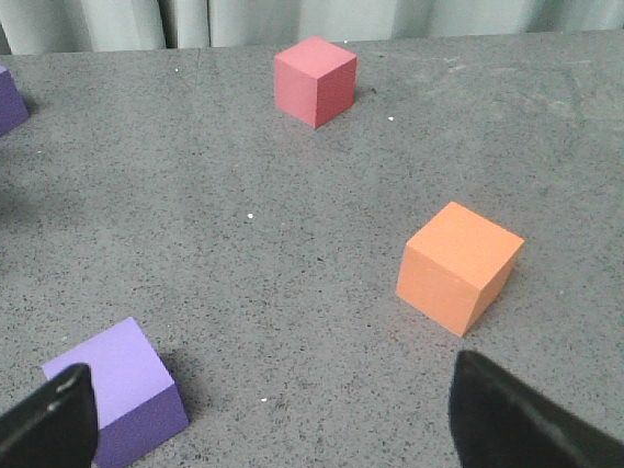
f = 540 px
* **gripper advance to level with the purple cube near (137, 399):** 165mm
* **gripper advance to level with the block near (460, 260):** 250mm
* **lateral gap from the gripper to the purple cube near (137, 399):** 80mm left
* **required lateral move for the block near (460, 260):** right
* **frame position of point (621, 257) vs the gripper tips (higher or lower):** higher
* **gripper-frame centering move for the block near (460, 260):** 126mm right, then 66mm down
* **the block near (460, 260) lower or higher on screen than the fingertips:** higher
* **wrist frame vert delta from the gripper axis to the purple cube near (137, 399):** 120mm down
